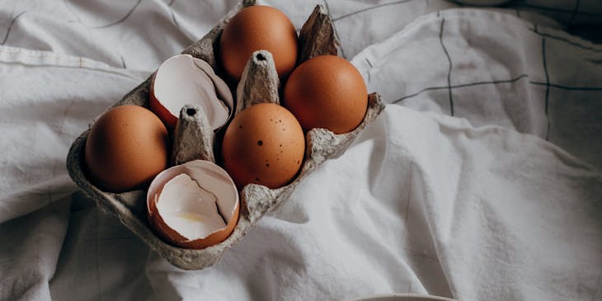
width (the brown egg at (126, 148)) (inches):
2
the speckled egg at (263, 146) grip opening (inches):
2
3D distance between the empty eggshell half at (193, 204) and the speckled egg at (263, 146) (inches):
2
